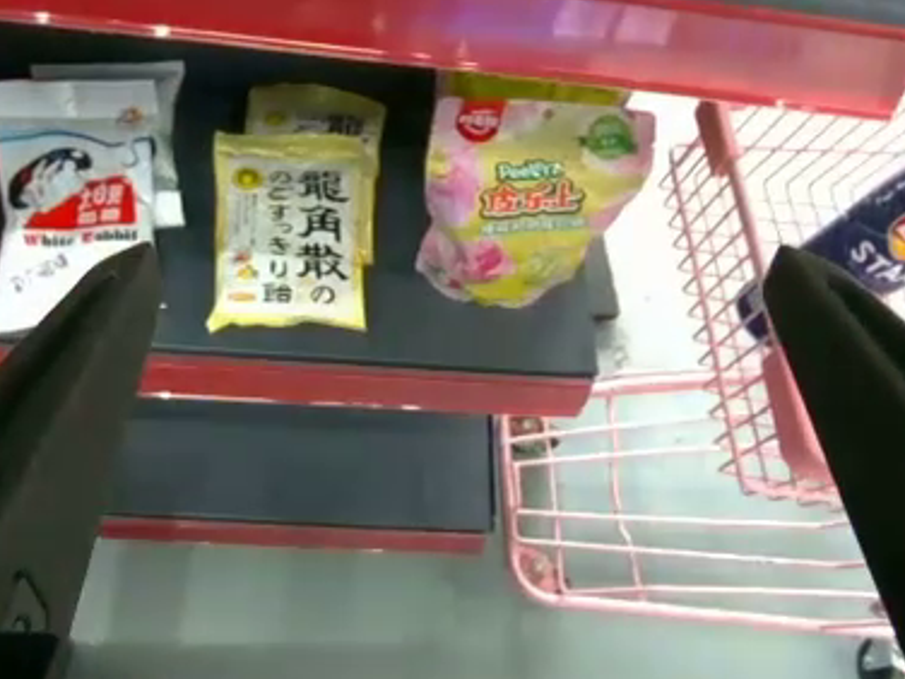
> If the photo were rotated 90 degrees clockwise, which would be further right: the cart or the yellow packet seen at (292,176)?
the yellow packet
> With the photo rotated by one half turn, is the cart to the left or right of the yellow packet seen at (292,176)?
left
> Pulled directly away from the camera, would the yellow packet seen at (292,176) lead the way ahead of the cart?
no
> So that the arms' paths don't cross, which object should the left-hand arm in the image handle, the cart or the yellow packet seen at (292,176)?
the yellow packet
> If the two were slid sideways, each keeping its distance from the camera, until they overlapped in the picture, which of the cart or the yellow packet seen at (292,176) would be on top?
the yellow packet
